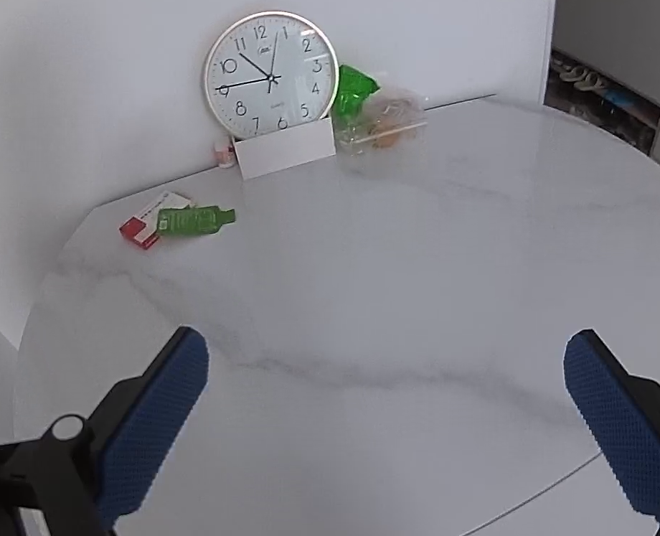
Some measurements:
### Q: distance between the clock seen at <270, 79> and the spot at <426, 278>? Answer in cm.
46.0 cm.

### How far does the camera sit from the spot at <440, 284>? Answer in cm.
59.9 cm.

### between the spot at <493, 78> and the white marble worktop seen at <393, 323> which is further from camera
The spot at <493, 78>.

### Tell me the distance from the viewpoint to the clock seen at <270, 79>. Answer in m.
0.755 m.

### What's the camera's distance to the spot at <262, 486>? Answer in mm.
439 mm.

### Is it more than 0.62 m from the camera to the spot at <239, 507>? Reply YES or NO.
NO.

